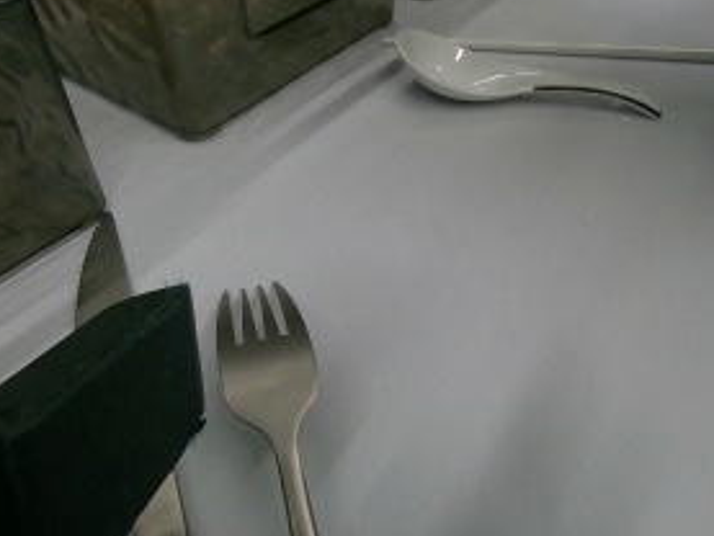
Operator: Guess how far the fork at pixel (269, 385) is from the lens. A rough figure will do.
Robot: 144 millimetres
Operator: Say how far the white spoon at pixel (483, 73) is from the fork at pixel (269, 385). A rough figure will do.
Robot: 194 millimetres
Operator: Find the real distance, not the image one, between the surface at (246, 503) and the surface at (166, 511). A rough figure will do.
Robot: 19 millimetres
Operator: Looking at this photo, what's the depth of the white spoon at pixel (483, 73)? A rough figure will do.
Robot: 267 millimetres
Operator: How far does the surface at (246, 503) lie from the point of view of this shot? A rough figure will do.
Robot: 145 millimetres
